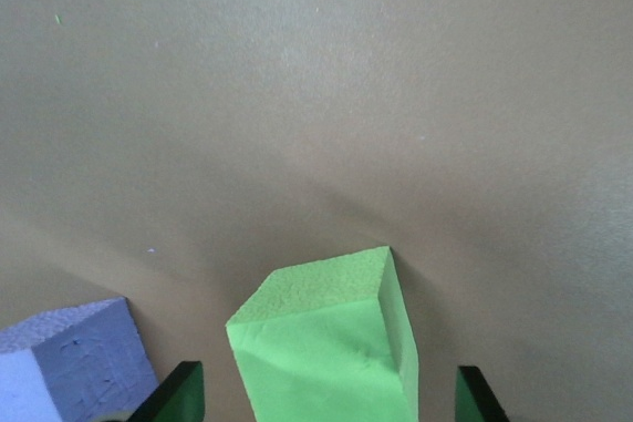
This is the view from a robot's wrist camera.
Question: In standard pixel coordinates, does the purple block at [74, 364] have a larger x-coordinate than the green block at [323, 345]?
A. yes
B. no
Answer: B

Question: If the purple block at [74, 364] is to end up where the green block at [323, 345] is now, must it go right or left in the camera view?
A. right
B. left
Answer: A

